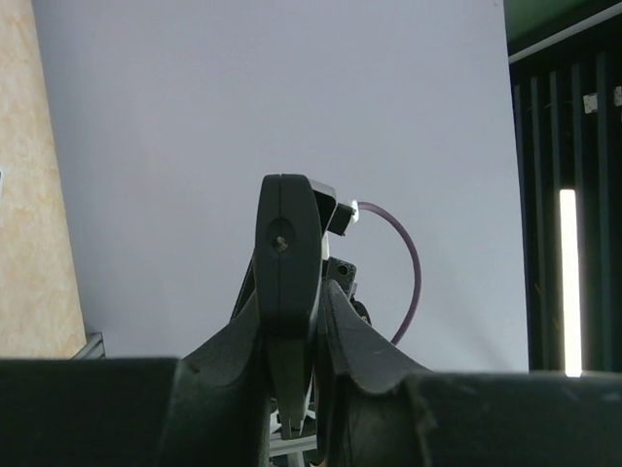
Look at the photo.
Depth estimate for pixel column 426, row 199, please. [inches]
36.1

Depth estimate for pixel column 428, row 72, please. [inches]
35.1

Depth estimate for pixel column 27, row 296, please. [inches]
23.1

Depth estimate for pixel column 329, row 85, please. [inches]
34.0

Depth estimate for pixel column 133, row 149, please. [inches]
32.0

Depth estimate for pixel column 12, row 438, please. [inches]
1.2

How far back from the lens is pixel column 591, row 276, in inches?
84.2

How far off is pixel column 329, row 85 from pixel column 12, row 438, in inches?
35.2

